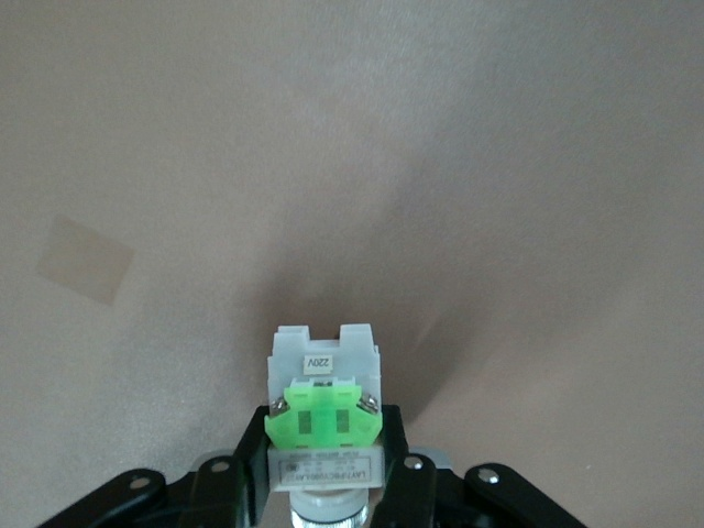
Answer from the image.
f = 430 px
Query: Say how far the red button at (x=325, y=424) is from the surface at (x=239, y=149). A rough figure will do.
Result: 4 inches.
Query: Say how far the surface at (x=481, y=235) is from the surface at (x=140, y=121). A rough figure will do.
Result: 5 inches.
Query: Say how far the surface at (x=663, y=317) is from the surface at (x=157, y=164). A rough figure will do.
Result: 8 inches.
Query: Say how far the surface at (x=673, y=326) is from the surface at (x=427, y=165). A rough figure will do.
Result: 5 inches.
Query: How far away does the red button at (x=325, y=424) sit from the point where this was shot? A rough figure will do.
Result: 5 inches.
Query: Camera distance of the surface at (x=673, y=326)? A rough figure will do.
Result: 7 inches.
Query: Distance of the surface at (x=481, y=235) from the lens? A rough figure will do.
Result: 6 inches.
